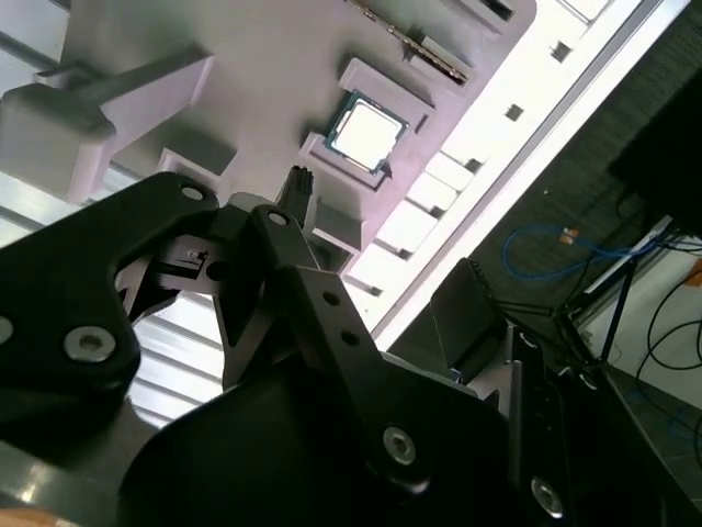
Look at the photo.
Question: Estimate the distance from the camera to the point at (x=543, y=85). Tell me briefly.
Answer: Roughly 25.6 centimeters from the viewpoint.

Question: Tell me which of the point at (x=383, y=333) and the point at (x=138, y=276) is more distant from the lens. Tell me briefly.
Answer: The point at (x=383, y=333) lies farther out.

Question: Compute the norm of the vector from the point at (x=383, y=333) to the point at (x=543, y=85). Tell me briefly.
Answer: It's about 21.5 centimeters.

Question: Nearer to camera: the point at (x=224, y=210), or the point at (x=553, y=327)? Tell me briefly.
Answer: That would be the point at (x=224, y=210).

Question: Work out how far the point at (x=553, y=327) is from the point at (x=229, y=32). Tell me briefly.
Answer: Best guess: 138.9 centimeters.

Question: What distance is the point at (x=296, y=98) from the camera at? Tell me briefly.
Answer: Depth: 25.7 centimeters.

